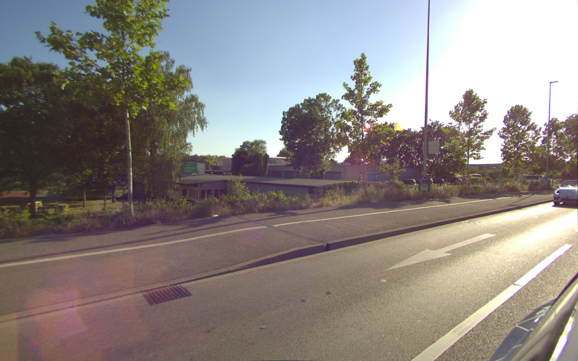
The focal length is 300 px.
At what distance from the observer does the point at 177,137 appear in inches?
1341

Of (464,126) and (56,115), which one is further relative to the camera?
(56,115)

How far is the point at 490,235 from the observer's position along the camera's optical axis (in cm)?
752

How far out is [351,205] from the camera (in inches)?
476

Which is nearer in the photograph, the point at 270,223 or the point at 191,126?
the point at 270,223

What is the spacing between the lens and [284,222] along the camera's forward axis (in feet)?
26.1

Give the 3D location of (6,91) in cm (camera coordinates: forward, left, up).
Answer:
(3012, 2813, 826)

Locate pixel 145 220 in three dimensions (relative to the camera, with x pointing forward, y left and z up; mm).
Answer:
(7945, 3712, -1104)

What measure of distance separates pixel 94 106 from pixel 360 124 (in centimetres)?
1240

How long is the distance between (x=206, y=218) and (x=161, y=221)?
1.17 m

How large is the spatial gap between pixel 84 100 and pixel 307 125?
36.7m

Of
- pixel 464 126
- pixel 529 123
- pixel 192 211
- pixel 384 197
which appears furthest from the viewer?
pixel 529 123

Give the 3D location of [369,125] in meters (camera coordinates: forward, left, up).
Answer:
(16.23, -4.57, 2.68)

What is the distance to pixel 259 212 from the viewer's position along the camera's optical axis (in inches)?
373

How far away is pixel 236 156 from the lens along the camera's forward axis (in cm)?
7480

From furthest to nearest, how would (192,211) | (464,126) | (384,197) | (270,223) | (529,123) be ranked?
(529,123) > (464,126) > (384,197) > (192,211) > (270,223)

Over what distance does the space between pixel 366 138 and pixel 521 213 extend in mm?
7230

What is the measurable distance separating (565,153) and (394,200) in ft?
126

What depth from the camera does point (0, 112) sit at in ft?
88.4

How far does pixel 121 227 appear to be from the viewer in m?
7.28

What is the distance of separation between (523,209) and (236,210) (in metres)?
12.8

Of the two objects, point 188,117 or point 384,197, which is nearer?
point 384,197

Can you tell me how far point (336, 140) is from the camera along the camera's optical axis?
55.1 ft
